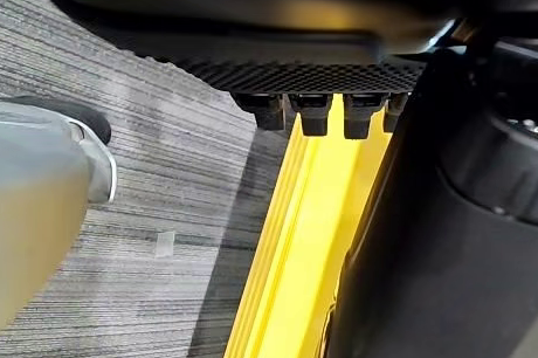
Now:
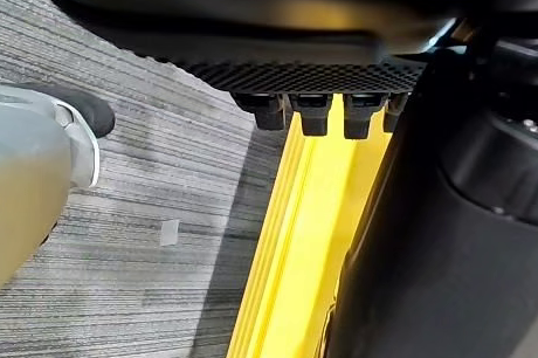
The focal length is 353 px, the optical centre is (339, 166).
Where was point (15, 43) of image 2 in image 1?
[10, 56]
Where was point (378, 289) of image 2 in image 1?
on the gripper
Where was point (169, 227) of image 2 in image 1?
[165, 239]
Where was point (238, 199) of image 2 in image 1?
[236, 210]
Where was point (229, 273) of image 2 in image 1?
[226, 283]
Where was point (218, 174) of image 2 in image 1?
[216, 186]
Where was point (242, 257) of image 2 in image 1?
[239, 268]
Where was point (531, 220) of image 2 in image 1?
on the gripper
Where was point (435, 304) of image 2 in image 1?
on the gripper
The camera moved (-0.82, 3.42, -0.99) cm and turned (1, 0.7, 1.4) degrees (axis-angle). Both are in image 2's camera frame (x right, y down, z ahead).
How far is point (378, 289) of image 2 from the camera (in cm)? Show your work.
Match in image 1: it moves with the camera, so can't triangulate
Depth ≈ 6.7 cm
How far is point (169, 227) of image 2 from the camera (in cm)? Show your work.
Match in image 1: (165, 239)
Lens distortion: small
With the camera's turn undone = (165, 239) rotated by (-1, -0.7, -1.4) degrees = (161, 250)
Disparity in y = 250 - 227 = 23 px
Pixels from centre = 250 - 166 = 84 px
Depth = (focal length · move down - pixels from centre · move ahead) / disparity = (353 · 3.42 - 84 · (-0.99)) / 23 = (1207.26 - (-83.16)) / 23 = 1290.42 / 23 = 56.1 cm
